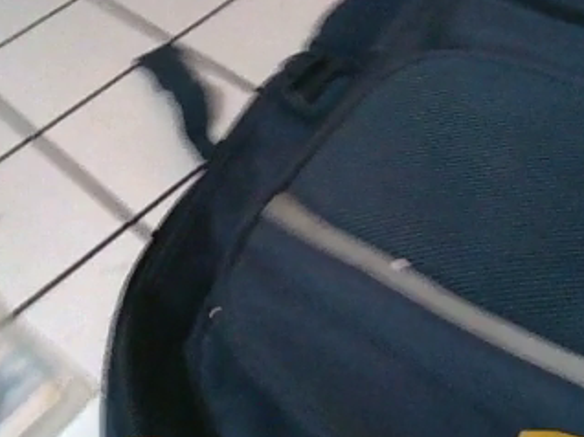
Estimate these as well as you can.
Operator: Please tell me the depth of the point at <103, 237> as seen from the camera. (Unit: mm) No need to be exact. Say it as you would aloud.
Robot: three hundred fifty-three millimetres
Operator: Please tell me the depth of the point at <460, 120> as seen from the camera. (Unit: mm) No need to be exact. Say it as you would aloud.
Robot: two hundred sixty-six millimetres
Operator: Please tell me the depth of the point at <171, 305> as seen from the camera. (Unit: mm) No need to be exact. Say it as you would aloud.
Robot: two hundred sixty-eight millimetres
